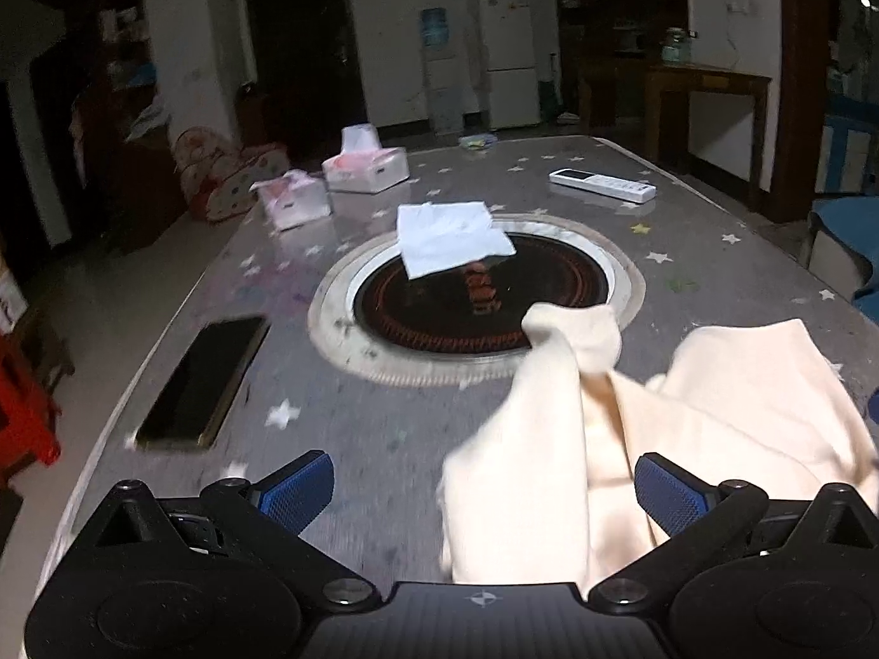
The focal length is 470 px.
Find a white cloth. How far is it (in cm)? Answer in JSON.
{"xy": [451, 237], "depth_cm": 52.4}
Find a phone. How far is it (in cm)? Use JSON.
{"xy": [204, 383], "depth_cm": 33.4}
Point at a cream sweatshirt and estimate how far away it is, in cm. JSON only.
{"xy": [685, 421], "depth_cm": 22.6}
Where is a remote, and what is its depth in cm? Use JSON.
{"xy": [603, 186], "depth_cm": 60.9}
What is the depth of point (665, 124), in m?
2.842
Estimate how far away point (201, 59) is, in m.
2.880
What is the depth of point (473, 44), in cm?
395.7
